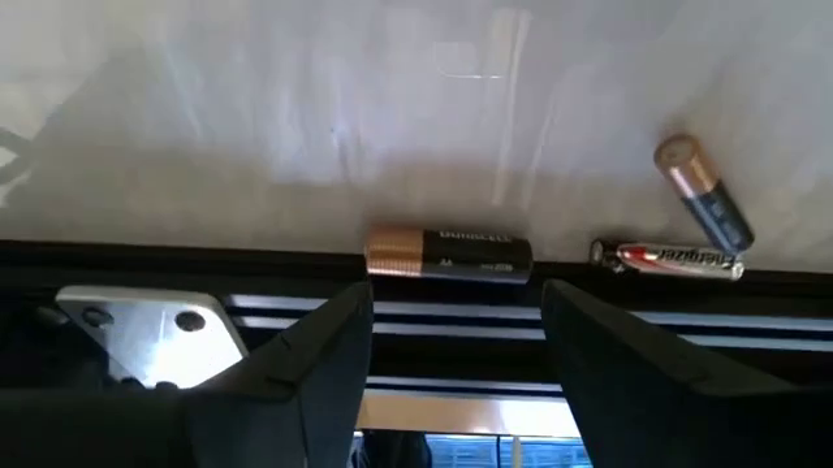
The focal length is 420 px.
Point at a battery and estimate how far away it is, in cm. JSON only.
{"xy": [406, 252], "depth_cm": 12.1}
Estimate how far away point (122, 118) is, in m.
0.10
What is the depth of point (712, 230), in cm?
11.1
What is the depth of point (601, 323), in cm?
7.8
